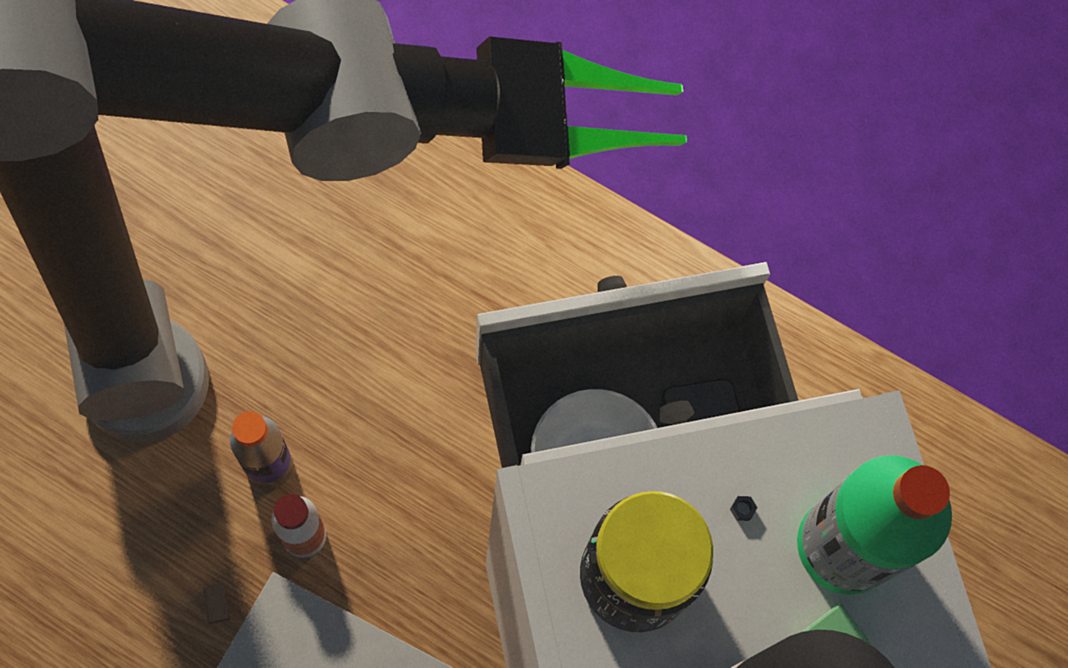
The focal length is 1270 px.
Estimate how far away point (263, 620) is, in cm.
119.9
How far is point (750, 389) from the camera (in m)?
1.191
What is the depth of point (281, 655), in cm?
118.8
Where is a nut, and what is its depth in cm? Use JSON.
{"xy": [748, 502], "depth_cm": 90.5}
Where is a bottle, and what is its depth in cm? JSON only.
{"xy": [875, 524], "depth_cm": 77.7}
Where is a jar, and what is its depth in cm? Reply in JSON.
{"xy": [646, 561], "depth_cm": 79.1}
